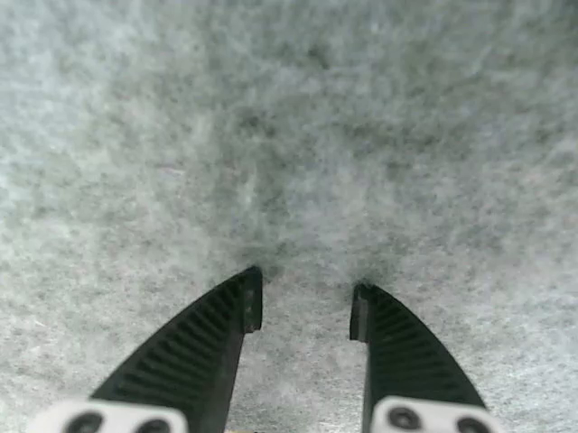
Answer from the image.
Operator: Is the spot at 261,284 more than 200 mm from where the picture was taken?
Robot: No
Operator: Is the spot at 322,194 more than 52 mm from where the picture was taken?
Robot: Yes
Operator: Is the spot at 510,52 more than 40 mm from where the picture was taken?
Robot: Yes
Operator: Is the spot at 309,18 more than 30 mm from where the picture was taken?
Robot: Yes
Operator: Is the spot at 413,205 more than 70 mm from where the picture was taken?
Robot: Yes
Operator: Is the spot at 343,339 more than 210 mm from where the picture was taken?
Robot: No
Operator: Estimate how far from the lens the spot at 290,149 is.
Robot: 91 mm or so.
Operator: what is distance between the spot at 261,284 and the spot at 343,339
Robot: ~40 mm
